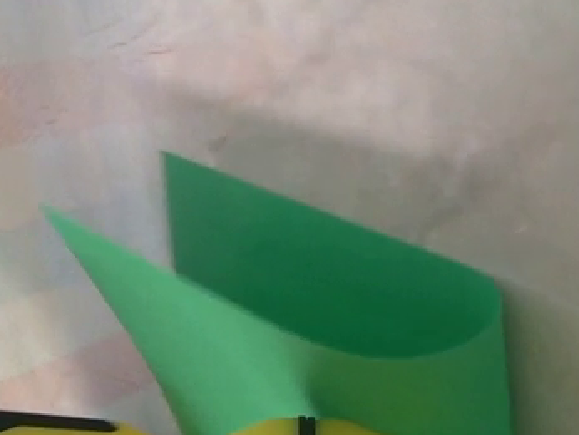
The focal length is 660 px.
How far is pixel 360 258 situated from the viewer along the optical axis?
0.334ft

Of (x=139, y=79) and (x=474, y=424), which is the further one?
(x=139, y=79)

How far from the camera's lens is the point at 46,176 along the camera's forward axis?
8.21 inches

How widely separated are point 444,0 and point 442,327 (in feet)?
0.143

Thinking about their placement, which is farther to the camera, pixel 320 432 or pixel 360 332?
pixel 360 332

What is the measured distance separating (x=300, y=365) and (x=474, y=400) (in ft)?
0.081

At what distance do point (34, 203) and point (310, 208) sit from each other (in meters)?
0.148

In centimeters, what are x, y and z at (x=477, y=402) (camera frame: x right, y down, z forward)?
(2.4, 2.3, 8.3)

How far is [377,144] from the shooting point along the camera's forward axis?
93 mm

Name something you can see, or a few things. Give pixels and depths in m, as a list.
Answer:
- paper (325, 281): 0.110 m

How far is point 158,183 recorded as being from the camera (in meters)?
0.149

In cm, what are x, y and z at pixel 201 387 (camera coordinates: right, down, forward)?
(-1.7, 3.3, 12.8)

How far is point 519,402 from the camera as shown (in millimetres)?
86

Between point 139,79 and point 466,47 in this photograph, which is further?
point 139,79

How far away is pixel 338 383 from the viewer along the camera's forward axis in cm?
9.0

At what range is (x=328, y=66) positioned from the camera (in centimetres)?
9.7

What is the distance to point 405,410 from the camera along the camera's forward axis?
0.276ft

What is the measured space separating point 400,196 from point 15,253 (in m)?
0.208
